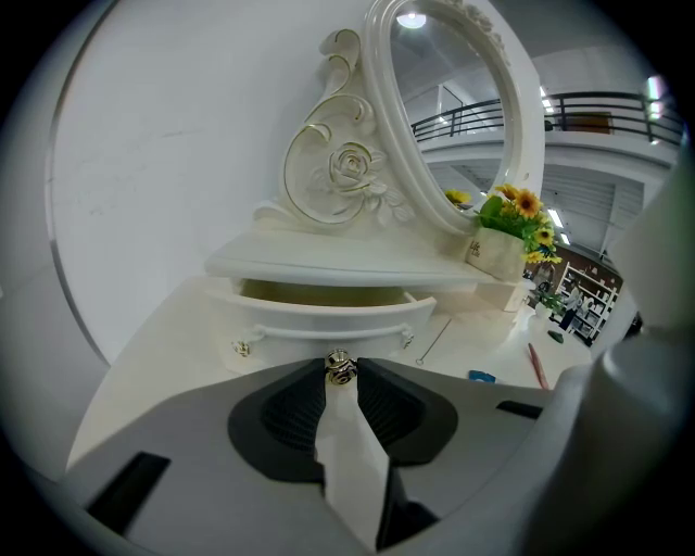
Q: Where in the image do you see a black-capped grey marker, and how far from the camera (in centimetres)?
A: no black-capped grey marker in this image
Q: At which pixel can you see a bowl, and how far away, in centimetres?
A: not visible
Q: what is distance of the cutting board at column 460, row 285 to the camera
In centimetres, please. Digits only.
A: not visible
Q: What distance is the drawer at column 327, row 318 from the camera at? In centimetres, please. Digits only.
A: 10.0
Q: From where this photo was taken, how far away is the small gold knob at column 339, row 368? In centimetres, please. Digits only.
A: 10.4
